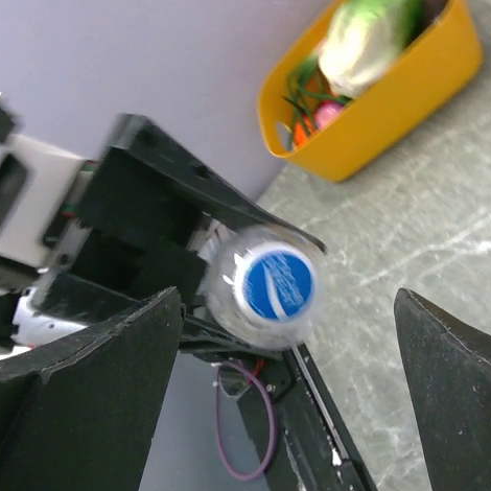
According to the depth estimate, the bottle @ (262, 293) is 6.0 inches from the camera.
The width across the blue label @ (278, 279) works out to 1.0 inches.
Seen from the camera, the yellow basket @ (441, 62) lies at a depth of 19.2 inches.
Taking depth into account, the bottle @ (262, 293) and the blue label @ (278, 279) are 0.3 inches apart.
